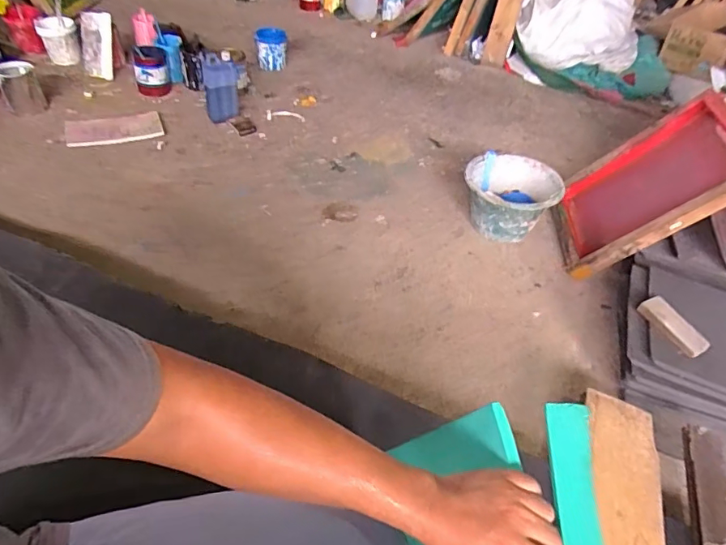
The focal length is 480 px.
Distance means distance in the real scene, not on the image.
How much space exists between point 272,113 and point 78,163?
1.962 ft

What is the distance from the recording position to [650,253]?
3.705 feet

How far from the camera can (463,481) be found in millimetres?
460

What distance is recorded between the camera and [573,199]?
1354 mm

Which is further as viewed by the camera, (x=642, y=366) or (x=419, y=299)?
(x=419, y=299)

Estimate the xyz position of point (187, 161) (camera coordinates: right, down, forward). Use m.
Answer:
(-0.505, -0.318, 1.390)

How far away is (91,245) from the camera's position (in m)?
1.112

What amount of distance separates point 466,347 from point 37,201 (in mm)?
1077

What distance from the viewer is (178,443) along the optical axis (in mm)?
389

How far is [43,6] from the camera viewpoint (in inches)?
65.08

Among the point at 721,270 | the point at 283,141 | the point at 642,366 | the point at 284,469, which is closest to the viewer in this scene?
the point at 284,469

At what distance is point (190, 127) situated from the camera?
4.751 feet

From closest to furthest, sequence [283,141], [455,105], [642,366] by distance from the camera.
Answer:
[642,366] → [283,141] → [455,105]

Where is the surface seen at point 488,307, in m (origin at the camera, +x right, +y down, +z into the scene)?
(0.292, 0.082, 1.117)

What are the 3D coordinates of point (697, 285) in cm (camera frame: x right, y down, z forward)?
(75.8, 3.1, 109.3)

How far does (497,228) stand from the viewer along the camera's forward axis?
123.5cm

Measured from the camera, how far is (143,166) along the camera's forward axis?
134.8cm

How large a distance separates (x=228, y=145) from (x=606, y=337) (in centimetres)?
115.7

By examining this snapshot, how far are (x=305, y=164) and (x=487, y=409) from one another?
108.4 centimetres

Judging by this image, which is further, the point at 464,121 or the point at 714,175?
the point at 464,121

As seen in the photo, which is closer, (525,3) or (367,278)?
(367,278)

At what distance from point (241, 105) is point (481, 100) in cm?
86.9

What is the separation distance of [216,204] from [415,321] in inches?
24.32
